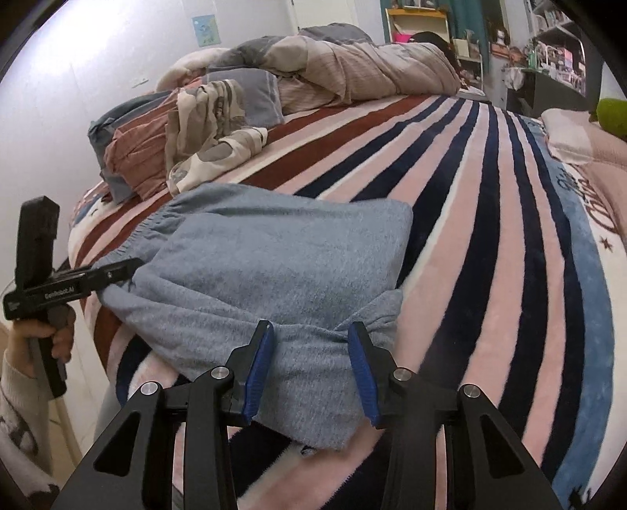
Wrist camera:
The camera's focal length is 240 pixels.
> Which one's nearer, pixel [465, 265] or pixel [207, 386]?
pixel [207, 386]
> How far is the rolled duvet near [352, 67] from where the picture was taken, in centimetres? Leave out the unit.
52.6
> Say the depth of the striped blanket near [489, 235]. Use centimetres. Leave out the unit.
19.7
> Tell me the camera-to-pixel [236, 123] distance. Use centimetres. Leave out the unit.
45.0
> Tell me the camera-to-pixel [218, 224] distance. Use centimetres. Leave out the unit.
21.0
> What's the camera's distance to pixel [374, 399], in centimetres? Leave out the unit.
6.9
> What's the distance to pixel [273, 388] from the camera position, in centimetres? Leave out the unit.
11.3
